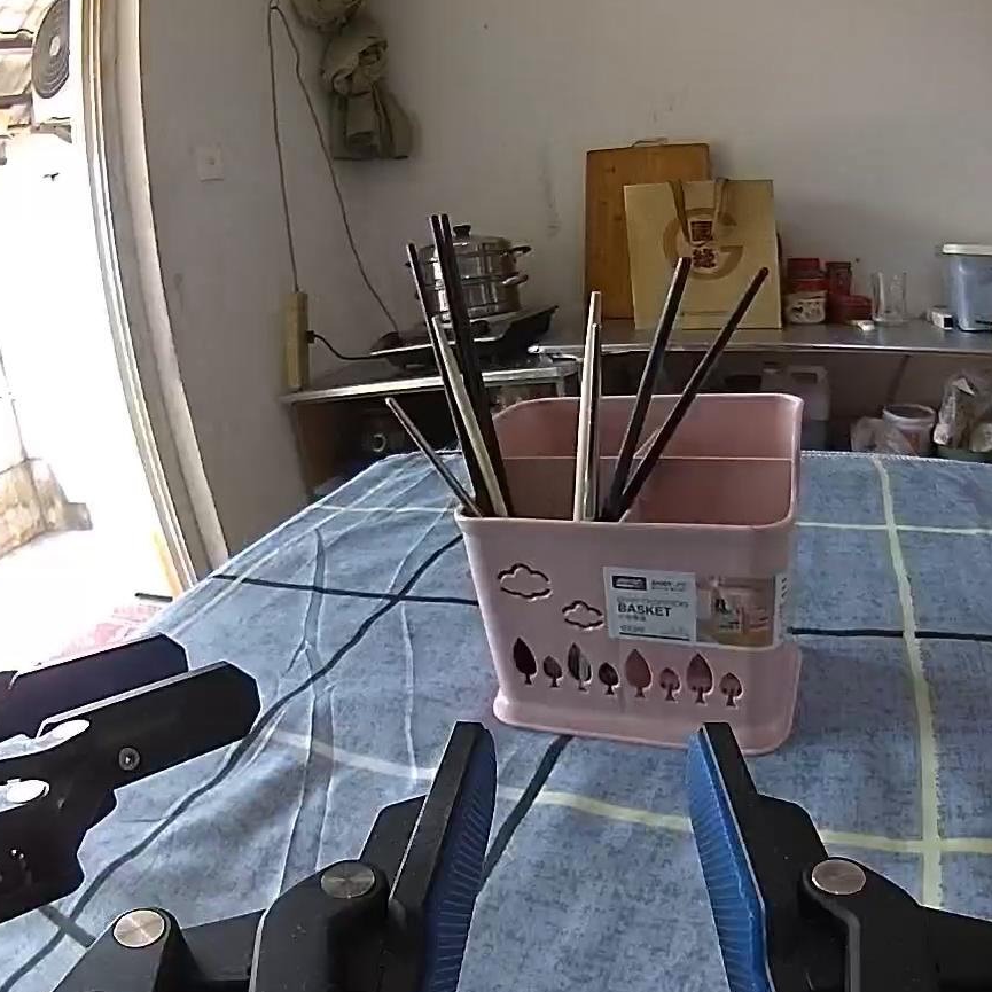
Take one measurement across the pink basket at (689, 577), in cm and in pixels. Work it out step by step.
Real size ≈ 13.7 cm
Edges: (471, 572), (787, 574)
Apparent size = √((787 - 471)² + (574 - 572)²) = 316 px
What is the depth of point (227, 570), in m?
0.548
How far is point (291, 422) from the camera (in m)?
1.554
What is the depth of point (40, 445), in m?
2.875
